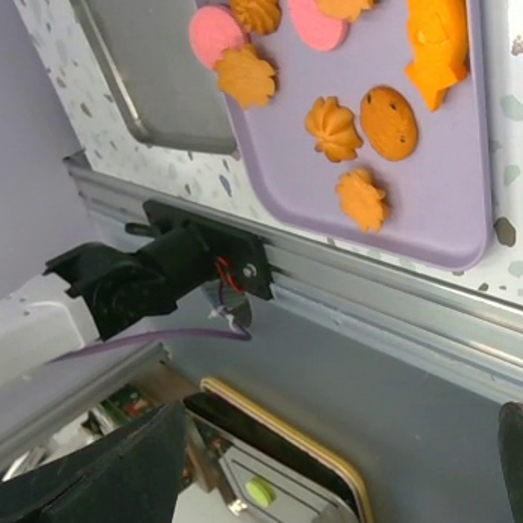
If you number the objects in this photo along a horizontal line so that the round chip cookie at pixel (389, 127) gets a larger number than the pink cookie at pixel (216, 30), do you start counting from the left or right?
Left.
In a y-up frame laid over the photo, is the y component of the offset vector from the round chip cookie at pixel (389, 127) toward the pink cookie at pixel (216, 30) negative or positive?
Positive.
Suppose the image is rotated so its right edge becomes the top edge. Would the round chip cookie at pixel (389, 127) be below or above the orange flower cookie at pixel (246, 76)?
Above.
